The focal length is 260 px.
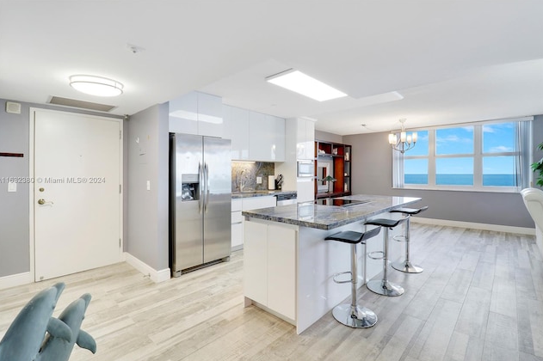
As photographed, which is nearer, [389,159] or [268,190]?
[268,190]

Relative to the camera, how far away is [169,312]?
2.46 m

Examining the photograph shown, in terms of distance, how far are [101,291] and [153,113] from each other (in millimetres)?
2182

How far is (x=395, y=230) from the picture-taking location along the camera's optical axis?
12.5 feet

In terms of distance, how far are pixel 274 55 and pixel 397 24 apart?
0.84 m

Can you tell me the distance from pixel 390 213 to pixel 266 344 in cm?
243

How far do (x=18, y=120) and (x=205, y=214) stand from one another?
2445 millimetres

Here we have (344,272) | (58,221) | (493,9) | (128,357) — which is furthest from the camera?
(58,221)

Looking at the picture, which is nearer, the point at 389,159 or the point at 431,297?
the point at 431,297

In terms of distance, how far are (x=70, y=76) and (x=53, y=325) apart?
229 cm

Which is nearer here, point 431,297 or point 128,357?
point 128,357

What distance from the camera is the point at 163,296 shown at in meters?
2.78

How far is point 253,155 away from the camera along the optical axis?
4.69 metres

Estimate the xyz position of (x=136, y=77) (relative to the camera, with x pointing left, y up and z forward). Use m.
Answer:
(1.24, 0.94, 2.37)

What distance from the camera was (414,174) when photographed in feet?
22.7

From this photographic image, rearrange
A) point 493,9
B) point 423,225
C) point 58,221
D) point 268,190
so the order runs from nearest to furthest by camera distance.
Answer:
point 493,9 < point 58,221 < point 268,190 < point 423,225

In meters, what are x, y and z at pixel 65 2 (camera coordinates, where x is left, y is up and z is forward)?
(1.08, 0.94, 1.36)

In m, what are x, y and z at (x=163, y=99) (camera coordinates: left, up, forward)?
(1.27, 0.95, 3.02)

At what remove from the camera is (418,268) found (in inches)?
139

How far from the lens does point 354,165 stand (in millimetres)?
7864

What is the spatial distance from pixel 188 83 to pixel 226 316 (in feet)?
7.42

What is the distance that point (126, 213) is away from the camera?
153 inches

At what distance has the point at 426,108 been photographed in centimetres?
468
